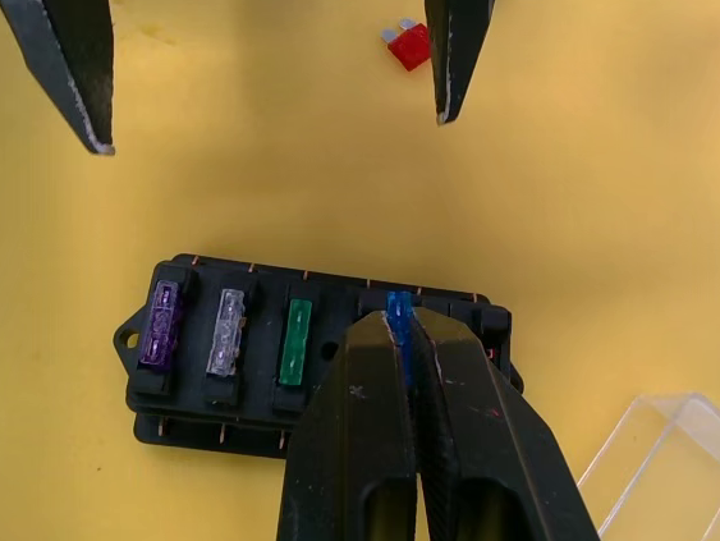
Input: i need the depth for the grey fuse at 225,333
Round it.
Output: 12 centimeters
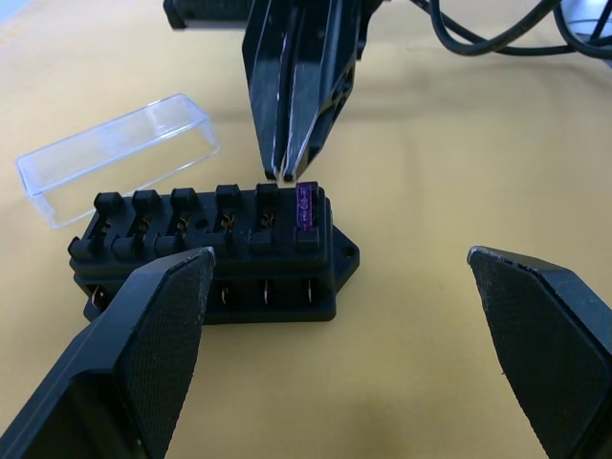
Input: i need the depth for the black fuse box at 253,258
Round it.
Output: 13 centimeters
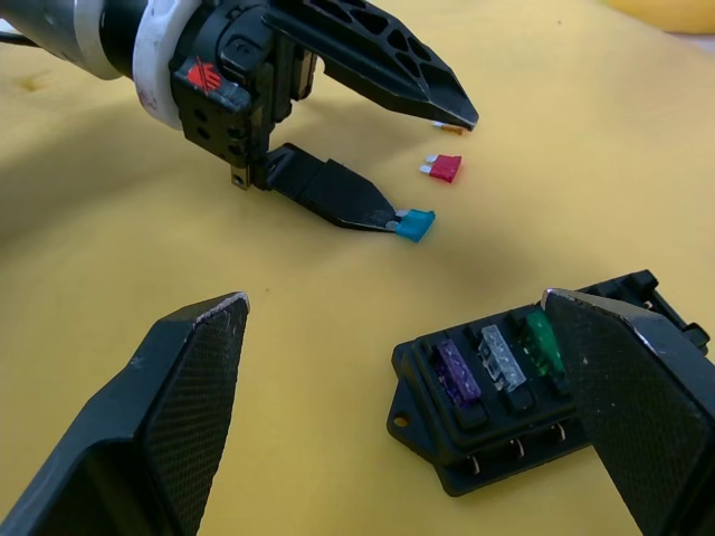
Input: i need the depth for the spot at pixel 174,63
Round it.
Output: 16 centimeters
